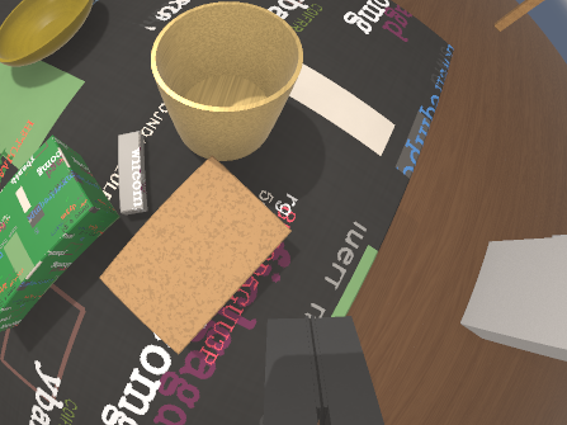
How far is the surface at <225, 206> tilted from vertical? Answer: Approximately 90°
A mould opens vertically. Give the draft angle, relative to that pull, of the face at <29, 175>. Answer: Approximately 90°
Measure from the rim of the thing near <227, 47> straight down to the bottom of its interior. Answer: Approximately 2.6 inches
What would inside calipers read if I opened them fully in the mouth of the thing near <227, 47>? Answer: Approximately 2.6 inches
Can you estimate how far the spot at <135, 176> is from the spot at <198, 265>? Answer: Approximately 2.7 inches
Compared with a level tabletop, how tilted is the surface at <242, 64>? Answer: Approximately 87°
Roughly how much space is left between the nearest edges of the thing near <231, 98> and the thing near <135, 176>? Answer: Approximately 0.9 inches
